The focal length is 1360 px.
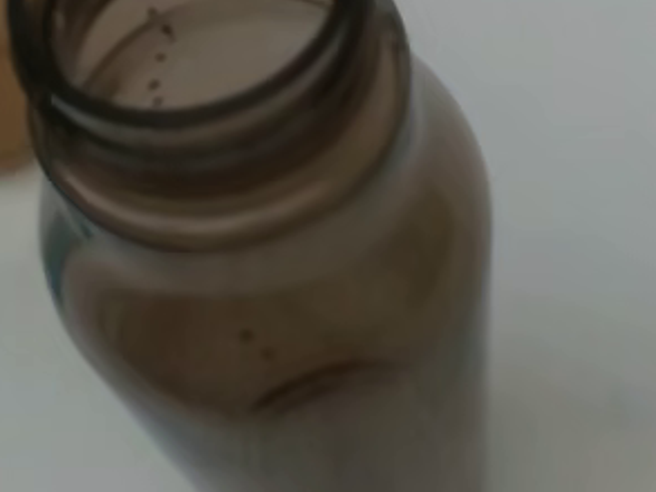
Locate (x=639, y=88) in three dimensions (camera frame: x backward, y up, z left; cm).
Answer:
(-40.9, 4.7, -9.3)

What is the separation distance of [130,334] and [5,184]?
221 millimetres

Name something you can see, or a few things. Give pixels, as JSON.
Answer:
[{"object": "bottle", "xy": [274, 314]}]

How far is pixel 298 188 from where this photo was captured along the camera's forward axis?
17.4 cm

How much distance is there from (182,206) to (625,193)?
24.5cm

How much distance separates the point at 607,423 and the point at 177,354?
19.8 cm

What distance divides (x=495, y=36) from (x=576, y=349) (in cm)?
10.4

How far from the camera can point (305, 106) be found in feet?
0.55

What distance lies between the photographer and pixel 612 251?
38.6cm

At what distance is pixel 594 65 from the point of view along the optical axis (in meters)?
0.41

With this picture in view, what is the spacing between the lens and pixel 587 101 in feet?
1.34

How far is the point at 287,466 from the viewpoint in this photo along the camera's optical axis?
0.730ft

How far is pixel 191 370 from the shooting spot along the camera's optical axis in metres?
0.20

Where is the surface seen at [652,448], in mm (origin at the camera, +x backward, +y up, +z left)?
(-360, -54, -86)

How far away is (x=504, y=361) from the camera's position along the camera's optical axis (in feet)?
1.22
